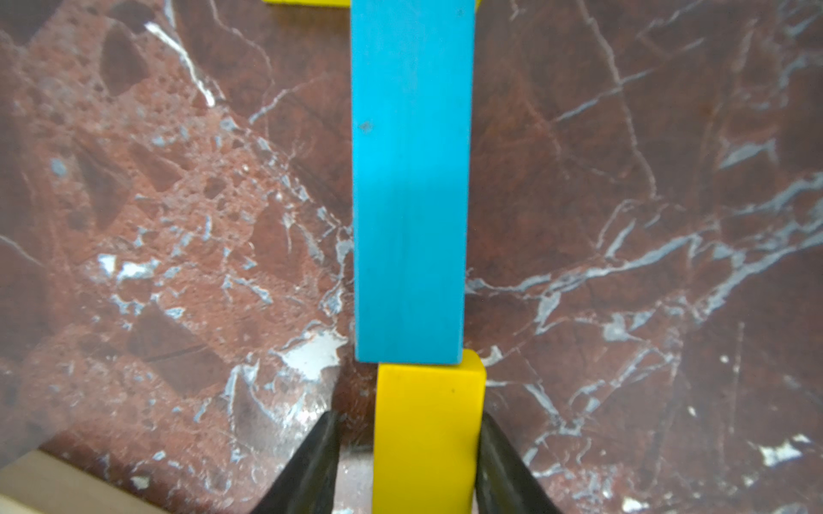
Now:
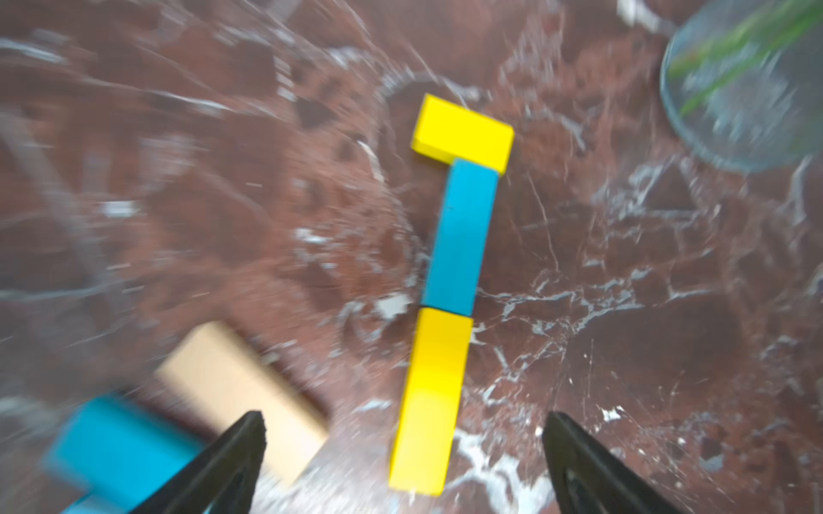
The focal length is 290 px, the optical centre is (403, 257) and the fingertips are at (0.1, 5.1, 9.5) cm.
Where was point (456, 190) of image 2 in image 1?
[368, 75]
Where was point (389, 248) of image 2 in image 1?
[278, 248]
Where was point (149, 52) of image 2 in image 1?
out of view
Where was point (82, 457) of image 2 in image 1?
out of view
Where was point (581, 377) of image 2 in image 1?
[715, 400]
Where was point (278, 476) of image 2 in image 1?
out of view
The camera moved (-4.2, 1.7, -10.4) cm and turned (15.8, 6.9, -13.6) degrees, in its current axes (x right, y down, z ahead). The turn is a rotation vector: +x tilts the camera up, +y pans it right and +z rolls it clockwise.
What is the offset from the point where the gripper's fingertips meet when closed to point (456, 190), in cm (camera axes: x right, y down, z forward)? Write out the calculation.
Same point in image 1: (368, 75)
Lens distortion: small
Without the rotation = (368, 75) rotated by (-15.8, -6.9, 13.6) degrees = (369, 164)
Parallax in x = 369 - 456 = -87 px
Pixels from centre = 369 - 403 = -34 px
Depth = (focal length × move right - pixels from centre × move ahead) / parallax = (290 × (-4.2) - (-34) × (-10.4)) / (-87) = (-1218 - 353.6) / (-87) = -1571.6 / (-87) = 18.1 cm
Right of the camera ≈ 3.3 cm
Down from the camera ≈ -3.9 cm
Offset = (right, down, depth) - fingertips = (3.3, -3.9, 18.1) - (0.1, 5.1, 9.5) = (3.2, -9.0, 8.6) cm
Between the fingers? no
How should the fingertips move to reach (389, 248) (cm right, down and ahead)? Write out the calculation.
Same point in image 1: (278, 248)
Lens distortion: small
Without the rotation = (278, 248) rotated by (-15.8, -6.9, 13.6) degrees = (228, 294)
Parallax in x = 228 - 389 = -161 px
Pixels from centre = 228 - 403 = -175 px
Depth = (focal length × move right - pixels from centre × move ahead) / parallax = (290 × (-4.2) - (-175) × (-10.4)) / (-161) = (-1218 - 1820) / (-161) = -3038 / (-161) = 18.9 cm
Right of the camera = (x - centre x) × depth / focal length = (389 - 403) × 18.9 / 290 = -0.9 cm
Down from the camera = (y - centre y) × depth / focal length = (248 - 257) × 18.9 / 290 = -0.6 cm
Offset = (right, down, depth) - fingertips = (-0.9, -0.6, 18.9) - (0.1, 5.1, 9.5) = (-1.0, -5.7, 9.4) cm
Between the fingers? no
